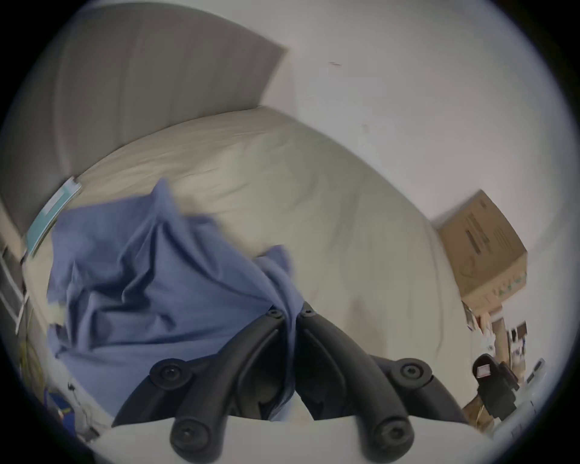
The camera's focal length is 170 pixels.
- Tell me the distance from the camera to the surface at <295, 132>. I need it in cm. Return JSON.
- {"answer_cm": 59.3}
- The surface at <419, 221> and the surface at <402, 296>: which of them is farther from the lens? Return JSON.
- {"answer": "surface at <419, 221>"}
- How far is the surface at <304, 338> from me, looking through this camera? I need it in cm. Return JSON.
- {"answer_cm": 7.6}
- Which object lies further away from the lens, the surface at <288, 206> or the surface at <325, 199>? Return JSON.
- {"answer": "surface at <325, 199>"}
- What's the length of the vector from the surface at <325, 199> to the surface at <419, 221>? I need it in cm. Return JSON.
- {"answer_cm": 70.1}
